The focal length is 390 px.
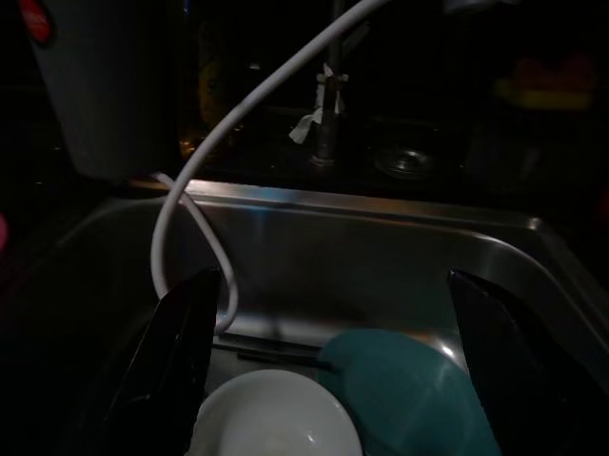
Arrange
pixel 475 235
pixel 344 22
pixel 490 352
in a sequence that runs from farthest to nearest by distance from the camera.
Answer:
1. pixel 475 235
2. pixel 344 22
3. pixel 490 352

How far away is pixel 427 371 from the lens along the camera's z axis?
465 mm

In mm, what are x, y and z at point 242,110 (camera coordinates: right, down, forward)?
(-56, -101, 337)

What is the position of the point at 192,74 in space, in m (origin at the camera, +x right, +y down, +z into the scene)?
(-0.122, -0.163, 0.411)

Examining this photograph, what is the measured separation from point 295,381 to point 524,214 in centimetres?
31.6

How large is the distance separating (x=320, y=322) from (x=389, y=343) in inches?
3.64

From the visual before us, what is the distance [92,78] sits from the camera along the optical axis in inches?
14.07

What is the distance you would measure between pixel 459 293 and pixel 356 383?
375 mm

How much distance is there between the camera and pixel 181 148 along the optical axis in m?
0.46

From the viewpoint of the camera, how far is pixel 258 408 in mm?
371

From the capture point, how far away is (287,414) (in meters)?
0.36

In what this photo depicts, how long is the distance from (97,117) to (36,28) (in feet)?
0.28

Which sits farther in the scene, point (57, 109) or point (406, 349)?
point (406, 349)

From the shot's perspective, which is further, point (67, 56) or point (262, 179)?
point (262, 179)

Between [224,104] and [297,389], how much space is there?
0.33 metres

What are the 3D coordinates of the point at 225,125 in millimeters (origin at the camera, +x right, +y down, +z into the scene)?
(-72, -89, 341)

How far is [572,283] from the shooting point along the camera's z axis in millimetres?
359

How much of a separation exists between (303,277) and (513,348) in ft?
1.31

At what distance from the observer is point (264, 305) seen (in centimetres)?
49.1

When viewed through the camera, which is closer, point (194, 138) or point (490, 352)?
point (490, 352)

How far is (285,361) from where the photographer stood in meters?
0.46

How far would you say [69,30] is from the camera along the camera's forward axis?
33.2cm

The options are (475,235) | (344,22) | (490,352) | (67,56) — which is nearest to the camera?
(490,352)
